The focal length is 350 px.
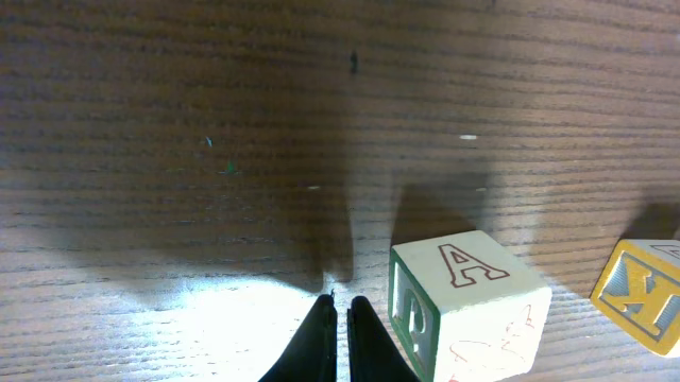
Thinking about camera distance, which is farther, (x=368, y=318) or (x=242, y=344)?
(x=242, y=344)

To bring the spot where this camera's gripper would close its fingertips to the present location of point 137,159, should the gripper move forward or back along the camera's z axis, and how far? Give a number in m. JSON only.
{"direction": "back", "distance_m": 0.020}

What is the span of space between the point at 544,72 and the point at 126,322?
0.13 metres

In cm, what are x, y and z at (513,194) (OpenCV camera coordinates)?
(5.4, 0.1, 10.9)

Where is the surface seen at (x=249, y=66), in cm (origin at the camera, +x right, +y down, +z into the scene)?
(-2.0, -2.7, 7.4)

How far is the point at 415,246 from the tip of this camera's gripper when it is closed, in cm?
2.9

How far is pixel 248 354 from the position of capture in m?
0.10

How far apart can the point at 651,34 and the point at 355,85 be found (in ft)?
0.30

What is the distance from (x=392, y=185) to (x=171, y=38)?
62 millimetres

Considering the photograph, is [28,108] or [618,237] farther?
[618,237]

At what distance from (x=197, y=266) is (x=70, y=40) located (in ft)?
0.18

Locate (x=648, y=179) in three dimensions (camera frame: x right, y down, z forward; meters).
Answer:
(0.111, -0.004, 0.123)

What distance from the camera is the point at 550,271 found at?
12.8 centimetres

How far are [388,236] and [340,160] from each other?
2.8cm

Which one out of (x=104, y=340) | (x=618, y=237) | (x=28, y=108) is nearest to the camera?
(x=28, y=108)

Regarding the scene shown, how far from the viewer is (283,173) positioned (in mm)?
86

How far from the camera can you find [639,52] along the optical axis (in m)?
0.10

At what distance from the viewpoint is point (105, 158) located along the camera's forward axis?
7.4cm

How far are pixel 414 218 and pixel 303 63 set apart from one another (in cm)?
5.3

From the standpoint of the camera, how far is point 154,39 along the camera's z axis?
0.223ft

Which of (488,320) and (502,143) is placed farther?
(502,143)

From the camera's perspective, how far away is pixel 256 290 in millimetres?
97

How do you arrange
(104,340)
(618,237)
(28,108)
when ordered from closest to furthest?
(28,108) → (104,340) → (618,237)

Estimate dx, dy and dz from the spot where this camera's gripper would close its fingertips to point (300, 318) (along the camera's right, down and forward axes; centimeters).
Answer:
(-1.2, 0.5, 1.0)

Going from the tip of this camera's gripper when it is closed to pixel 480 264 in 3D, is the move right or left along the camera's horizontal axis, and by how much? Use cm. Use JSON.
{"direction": "right", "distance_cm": 3.8}

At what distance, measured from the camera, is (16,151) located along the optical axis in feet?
0.23

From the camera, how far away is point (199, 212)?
0.276 feet
